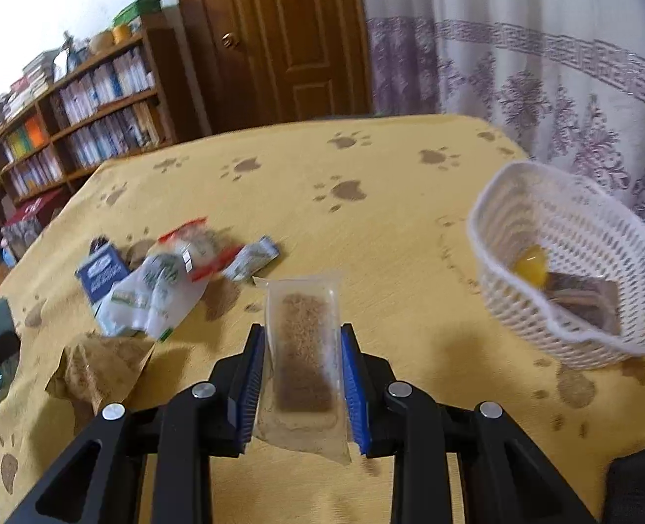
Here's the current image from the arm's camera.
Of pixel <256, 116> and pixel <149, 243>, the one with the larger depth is pixel <256, 116>.
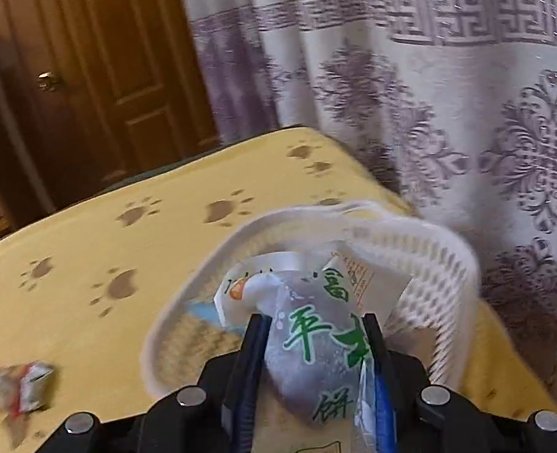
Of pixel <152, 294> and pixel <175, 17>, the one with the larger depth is pixel <175, 17>.
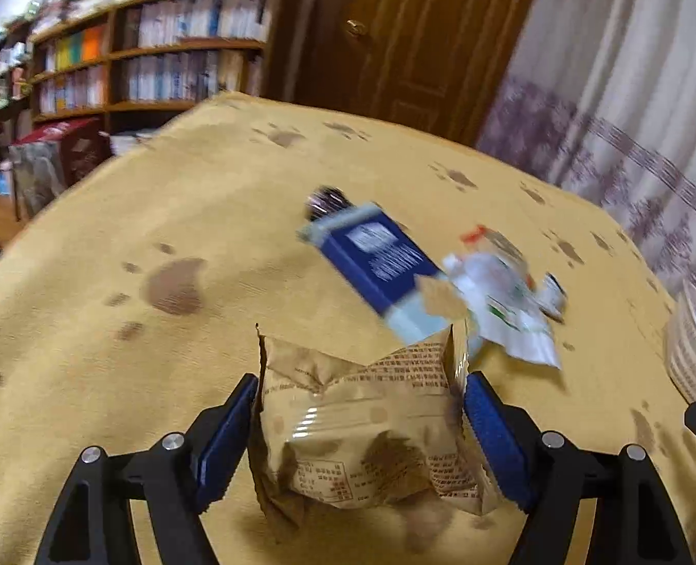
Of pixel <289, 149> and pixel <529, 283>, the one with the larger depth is pixel <289, 149>.
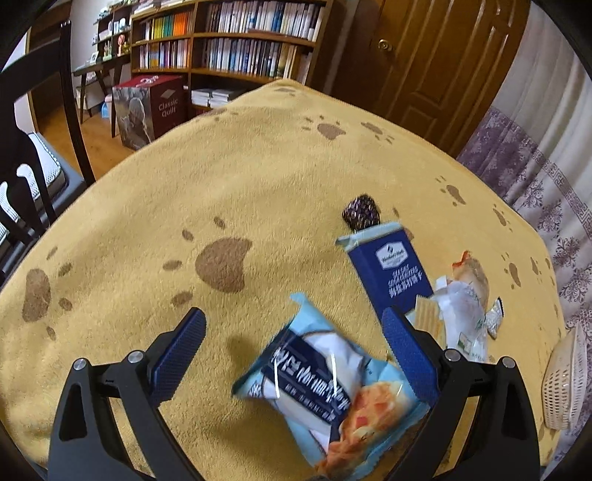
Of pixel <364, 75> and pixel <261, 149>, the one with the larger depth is pixel <364, 75>.
